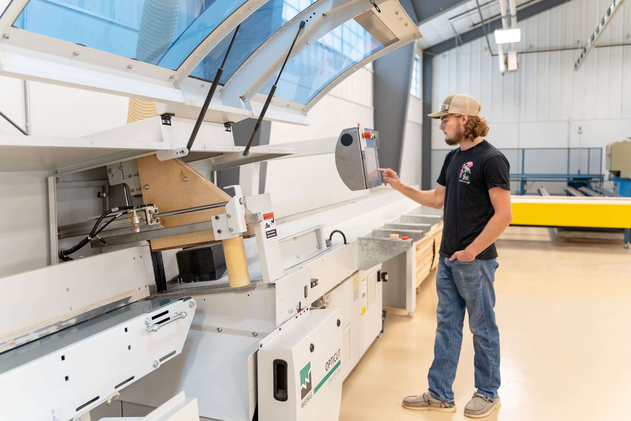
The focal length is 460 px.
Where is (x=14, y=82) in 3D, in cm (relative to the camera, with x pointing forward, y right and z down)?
(173, -112, -47)

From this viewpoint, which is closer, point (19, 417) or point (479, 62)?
point (19, 417)

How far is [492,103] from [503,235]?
5.08 m

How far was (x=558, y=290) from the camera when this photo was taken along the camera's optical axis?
456 centimetres

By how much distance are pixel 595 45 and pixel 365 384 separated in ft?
36.1

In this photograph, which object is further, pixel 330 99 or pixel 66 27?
pixel 330 99

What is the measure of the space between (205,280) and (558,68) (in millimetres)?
11647

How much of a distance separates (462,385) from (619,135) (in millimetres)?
10567

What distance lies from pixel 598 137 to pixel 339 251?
10.9 metres

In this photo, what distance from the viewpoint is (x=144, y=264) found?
183 cm

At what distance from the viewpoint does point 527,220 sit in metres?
6.21

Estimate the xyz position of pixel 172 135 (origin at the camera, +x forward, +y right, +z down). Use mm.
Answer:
(1639, -504, -266)

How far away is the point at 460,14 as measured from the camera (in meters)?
9.81

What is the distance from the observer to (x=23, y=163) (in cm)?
146

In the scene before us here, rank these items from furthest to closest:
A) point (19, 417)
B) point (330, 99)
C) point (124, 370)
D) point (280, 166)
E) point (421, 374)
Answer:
point (330, 99) → point (280, 166) → point (421, 374) → point (124, 370) → point (19, 417)

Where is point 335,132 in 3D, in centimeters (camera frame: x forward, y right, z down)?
(600, 25, -101)

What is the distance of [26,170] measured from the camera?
1.65 metres

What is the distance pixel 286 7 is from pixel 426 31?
9052 mm

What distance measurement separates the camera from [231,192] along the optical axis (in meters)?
2.19

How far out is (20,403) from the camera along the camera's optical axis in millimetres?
1103

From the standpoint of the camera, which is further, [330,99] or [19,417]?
[330,99]

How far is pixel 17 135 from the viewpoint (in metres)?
1.08

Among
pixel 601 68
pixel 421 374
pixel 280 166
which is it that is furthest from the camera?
pixel 601 68
